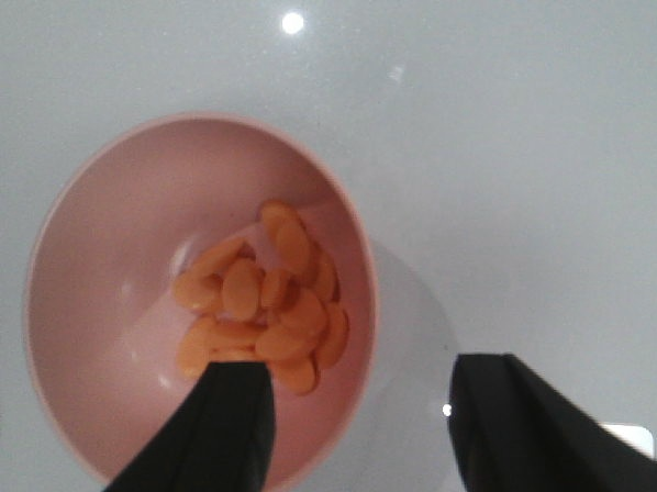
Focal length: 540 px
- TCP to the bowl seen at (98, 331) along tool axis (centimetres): 10.3
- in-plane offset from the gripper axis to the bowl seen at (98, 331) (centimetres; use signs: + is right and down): -10.8, 4.0
